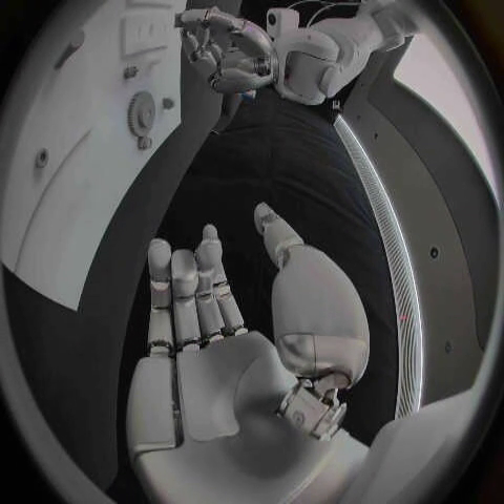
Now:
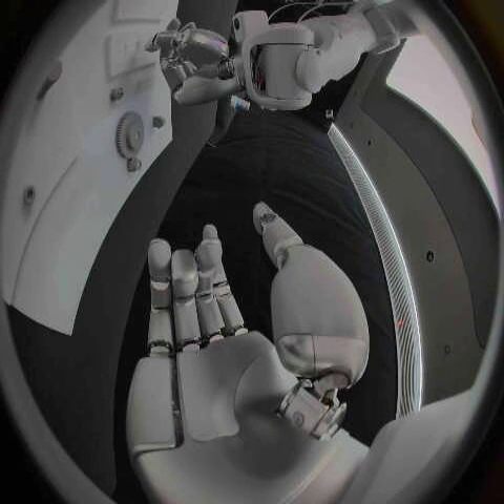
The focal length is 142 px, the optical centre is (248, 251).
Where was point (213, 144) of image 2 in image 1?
[218, 131]
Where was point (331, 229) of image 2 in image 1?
[335, 219]
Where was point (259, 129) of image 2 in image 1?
[265, 118]
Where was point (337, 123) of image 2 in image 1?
[344, 114]
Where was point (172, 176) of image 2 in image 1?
[180, 159]
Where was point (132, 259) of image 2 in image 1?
[140, 238]
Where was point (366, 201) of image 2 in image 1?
[371, 193]
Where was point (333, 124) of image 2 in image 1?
[339, 115]
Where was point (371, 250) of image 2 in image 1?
[375, 242]
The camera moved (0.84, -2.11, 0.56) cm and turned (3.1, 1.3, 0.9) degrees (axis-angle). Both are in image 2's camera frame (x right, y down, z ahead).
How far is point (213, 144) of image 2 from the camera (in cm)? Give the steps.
Same point in image 1: (218, 131)
Lens distortion: too large to triangulate
Depth by eye ≈ 101.3 cm
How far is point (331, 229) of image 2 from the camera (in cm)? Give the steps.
Same point in image 1: (335, 219)
Lens distortion: too large to triangulate
Depth by eye ≈ 99.2 cm
